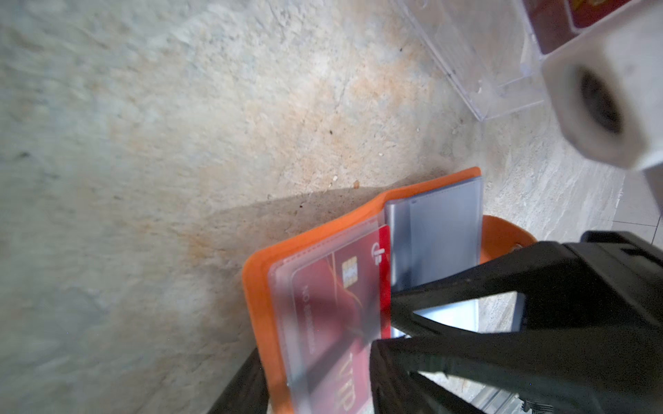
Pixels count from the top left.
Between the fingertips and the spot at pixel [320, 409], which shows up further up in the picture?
The fingertips are further up in the picture.
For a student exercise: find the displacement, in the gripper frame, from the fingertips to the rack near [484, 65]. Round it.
10 centimetres right, 10 centimetres up and 10 centimetres forward.
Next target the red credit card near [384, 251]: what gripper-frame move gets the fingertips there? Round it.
Head 3 centimetres right, 3 centimetres up and 3 centimetres forward.
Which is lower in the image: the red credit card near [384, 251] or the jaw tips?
The jaw tips are lower in the image.
